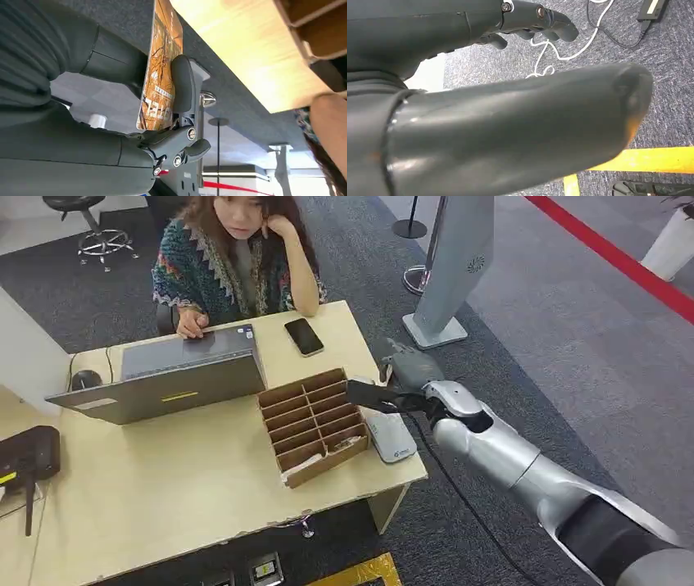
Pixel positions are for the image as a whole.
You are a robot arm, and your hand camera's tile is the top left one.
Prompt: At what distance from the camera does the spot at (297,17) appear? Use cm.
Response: 13.2 centimetres.

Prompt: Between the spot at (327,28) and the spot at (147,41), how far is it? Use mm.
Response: Straight line: 1391 millimetres.

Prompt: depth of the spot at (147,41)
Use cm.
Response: It's 142.5 centimetres away.

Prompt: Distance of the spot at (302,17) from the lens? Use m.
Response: I'd estimate 0.128 metres.

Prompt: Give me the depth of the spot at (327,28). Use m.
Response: 0.140 metres, roughly.

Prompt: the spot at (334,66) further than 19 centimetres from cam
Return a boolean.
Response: True

